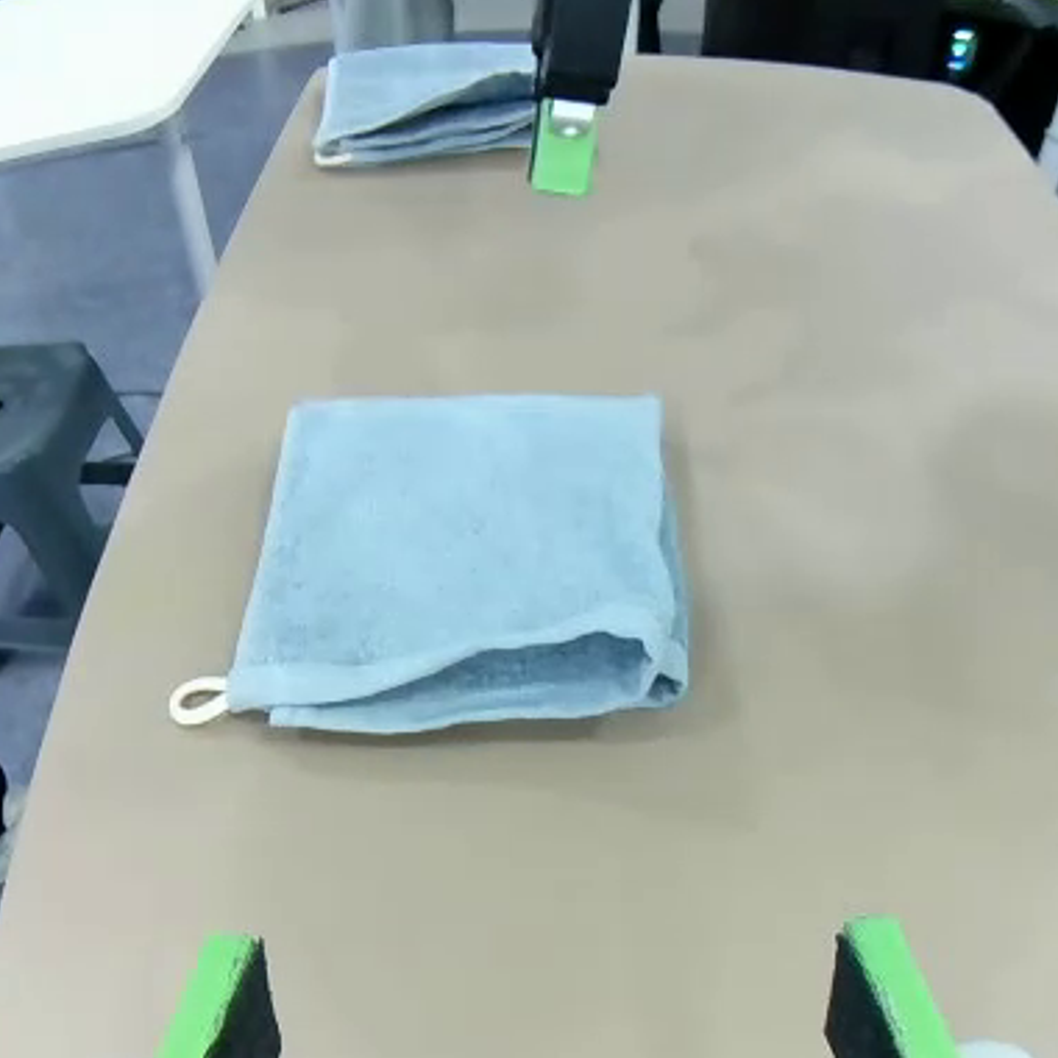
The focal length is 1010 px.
- Tell me how wide the cloth at (471, 561) is.
1) 11.4 in
2) 7.4 in
- 2) 7.4 in
